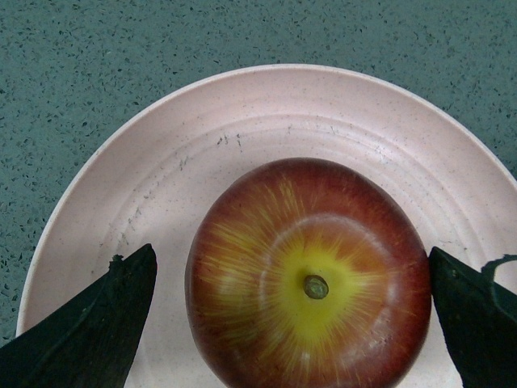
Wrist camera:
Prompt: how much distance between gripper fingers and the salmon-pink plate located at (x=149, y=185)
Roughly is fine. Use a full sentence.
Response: From the end effector fingertips to the salmon-pink plate it is 8 centimetres.

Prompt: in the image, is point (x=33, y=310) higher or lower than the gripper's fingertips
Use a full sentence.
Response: In the image, point (x=33, y=310) appears lower than the gripper's fingertips.

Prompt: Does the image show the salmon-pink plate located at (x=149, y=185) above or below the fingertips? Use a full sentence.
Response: The salmon-pink plate located at (x=149, y=185) appears above the fingertips in the image.

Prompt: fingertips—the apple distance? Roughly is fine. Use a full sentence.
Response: The gap between the jaw tips and the apple is about 2 centimetres.

